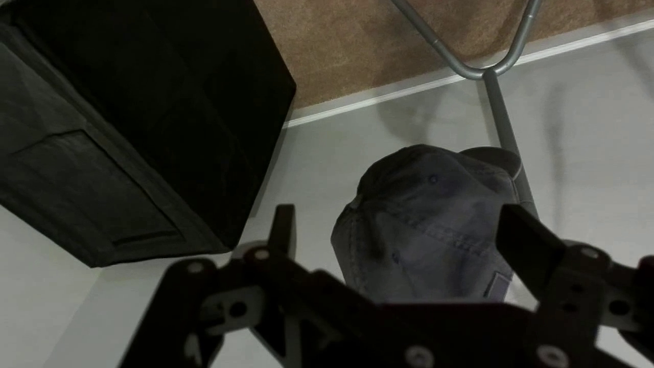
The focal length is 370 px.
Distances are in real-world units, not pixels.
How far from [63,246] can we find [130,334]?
291mm

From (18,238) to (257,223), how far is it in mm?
656

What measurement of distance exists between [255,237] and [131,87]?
20.42 inches

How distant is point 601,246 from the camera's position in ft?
2.202

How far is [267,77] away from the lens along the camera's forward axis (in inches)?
46.44

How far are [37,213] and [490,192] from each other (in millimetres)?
1063

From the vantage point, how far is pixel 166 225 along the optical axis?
35.03 inches

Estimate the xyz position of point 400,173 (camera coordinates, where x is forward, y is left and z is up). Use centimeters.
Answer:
(29.1, -5.5, 0.9)

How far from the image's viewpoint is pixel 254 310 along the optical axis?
0.384ft

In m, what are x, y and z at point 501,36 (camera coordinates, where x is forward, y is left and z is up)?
(1.134, -0.522, 0.451)

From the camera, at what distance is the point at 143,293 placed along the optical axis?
1.083 metres

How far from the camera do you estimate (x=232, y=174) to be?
3.079 feet

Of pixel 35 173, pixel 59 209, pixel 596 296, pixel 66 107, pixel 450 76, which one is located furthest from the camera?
pixel 450 76

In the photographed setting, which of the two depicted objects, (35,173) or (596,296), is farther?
(35,173)

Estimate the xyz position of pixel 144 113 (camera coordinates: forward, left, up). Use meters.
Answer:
(0.723, 0.357, 0.139)

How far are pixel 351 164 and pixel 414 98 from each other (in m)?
0.323

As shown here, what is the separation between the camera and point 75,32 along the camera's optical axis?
24.30 inches

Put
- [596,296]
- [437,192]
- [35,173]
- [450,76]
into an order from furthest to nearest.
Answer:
[450,76] → [35,173] → [437,192] → [596,296]

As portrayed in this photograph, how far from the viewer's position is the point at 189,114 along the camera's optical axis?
0.835 meters

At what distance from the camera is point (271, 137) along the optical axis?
1140mm

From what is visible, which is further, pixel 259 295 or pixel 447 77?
pixel 447 77

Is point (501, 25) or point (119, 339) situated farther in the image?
point (501, 25)

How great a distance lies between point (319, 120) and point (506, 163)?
3.405ft
